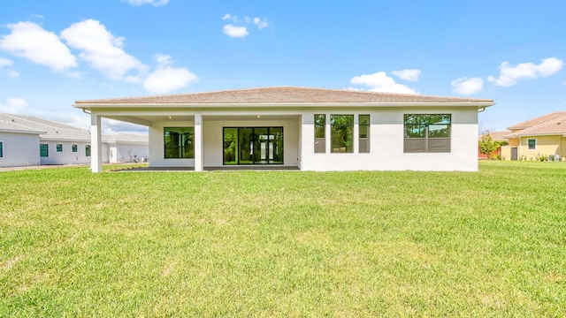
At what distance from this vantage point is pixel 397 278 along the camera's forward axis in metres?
3.14

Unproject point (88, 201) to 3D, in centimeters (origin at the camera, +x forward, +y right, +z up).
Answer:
(701, -468, -103)

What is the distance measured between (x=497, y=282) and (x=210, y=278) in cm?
304

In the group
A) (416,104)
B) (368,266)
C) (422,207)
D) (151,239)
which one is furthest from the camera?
(416,104)

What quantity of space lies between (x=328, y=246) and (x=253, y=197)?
3674mm

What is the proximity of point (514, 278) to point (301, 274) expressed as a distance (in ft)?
7.48

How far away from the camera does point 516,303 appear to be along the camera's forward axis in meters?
2.64

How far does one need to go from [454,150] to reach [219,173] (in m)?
11.1

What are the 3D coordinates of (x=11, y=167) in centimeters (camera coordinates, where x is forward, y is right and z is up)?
(2203, -2061, -64)

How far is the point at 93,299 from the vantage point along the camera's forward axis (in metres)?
2.75

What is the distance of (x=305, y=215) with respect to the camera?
575 cm

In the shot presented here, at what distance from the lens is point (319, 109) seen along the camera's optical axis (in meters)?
13.9

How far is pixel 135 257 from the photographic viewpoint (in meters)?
3.74

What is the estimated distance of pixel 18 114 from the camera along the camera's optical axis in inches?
1194

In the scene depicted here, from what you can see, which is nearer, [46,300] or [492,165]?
[46,300]

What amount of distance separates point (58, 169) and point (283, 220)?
1709 cm

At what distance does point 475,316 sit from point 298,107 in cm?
1196

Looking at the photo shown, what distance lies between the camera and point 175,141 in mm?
18312

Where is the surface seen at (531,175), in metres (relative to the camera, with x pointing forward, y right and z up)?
(12.19, 10.40, -0.69)

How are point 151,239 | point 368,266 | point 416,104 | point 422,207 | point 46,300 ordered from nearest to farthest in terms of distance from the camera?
point 46,300 < point 368,266 < point 151,239 < point 422,207 < point 416,104

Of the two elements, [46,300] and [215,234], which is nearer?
[46,300]

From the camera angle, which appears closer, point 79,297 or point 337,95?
point 79,297

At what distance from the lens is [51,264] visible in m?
3.55
